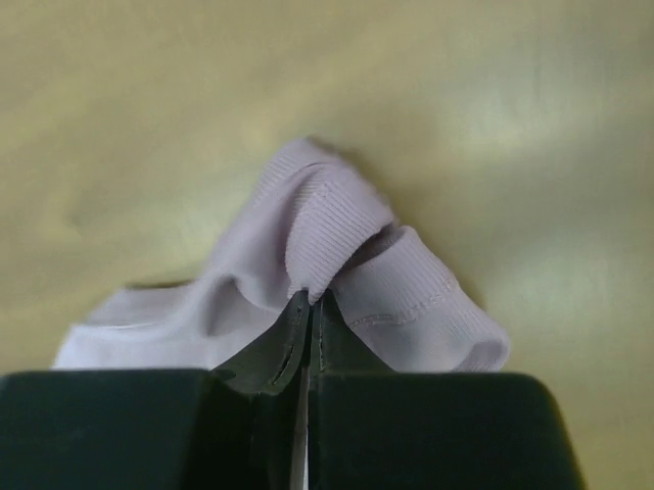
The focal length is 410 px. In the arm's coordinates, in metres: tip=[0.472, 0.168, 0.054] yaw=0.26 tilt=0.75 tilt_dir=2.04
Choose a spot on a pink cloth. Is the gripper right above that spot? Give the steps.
Pink cloth: pixel (314, 229)
Where the gripper would land: (326, 286)
Offset right in the image ≈ 0.000 m
Offset up in the image ≈ 0.026 m
Image right, in the arm's axes = (cos(yaw), sin(yaw)) = (cos(0.26), sin(0.26)) = (0.966, 0.257)
Image up, in the arm's axes = (-sin(yaw), cos(yaw)) = (-0.257, 0.966)
Move = offset right × image right + offset up × image up = 0.000 × (0.966, 0.257) + 0.026 × (-0.257, 0.966) = (-0.007, 0.025) m
Goal = tip + move = (0.472, 0.168) + (-0.007, 0.025) = (0.465, 0.193) m
Distance to move = √((-0.007)² + 0.025²) = 0.026 m
Lined up (within 0.02 m)? 0.026 ≥ 0.02, so no
